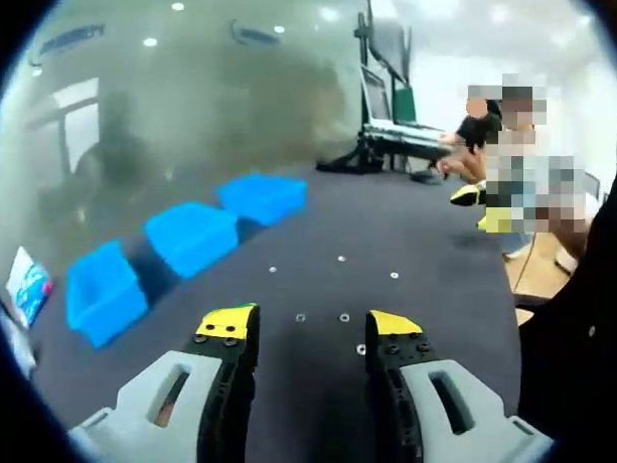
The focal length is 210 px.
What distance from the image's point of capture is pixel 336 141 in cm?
108.7

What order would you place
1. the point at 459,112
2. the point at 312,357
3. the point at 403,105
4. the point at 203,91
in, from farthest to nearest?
1. the point at 459,112
2. the point at 403,105
3. the point at 203,91
4. the point at 312,357

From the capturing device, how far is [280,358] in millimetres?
165

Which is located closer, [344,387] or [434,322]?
[344,387]

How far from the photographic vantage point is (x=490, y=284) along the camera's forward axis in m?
0.203

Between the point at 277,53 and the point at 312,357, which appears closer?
the point at 312,357

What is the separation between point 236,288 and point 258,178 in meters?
0.319

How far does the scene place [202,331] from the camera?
7.3 centimetres

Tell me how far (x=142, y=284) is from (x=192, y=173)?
36.7cm

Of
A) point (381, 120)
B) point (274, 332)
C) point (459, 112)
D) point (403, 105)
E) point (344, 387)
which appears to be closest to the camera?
point (344, 387)

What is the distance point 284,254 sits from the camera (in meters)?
0.308

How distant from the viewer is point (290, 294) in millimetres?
237

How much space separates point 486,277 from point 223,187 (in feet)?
1.708

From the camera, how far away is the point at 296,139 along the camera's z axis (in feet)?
2.706

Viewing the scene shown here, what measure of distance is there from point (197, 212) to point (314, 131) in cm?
73.7

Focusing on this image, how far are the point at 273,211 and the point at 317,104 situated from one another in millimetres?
737

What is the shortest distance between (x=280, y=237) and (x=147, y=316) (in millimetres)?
241

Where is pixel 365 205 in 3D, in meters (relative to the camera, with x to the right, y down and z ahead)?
(0.123, -0.054, 0.443)

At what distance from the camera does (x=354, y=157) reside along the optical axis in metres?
0.676

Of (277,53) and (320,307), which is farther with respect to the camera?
(277,53)

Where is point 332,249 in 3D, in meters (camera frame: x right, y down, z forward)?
(0.035, 0.026, 0.312)

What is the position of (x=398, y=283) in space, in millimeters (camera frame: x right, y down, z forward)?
(108, 64, 238)

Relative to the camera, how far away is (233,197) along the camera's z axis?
406mm
